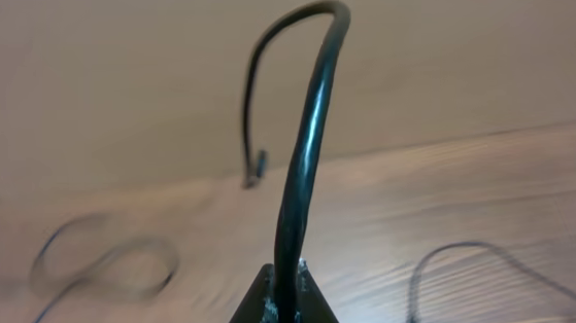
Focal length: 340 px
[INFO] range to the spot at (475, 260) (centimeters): 57
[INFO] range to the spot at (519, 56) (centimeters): 59
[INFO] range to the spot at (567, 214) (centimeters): 62
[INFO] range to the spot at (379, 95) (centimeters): 62
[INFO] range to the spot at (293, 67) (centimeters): 54
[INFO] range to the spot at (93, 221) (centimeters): 66
